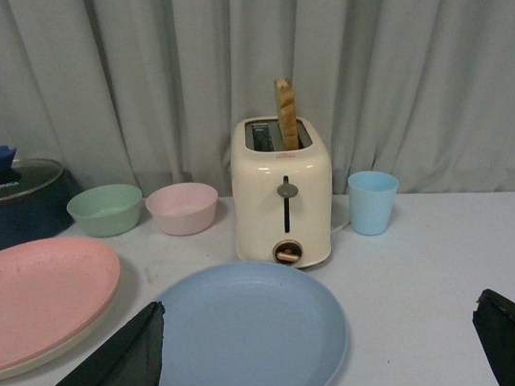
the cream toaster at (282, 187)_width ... 126 mm.
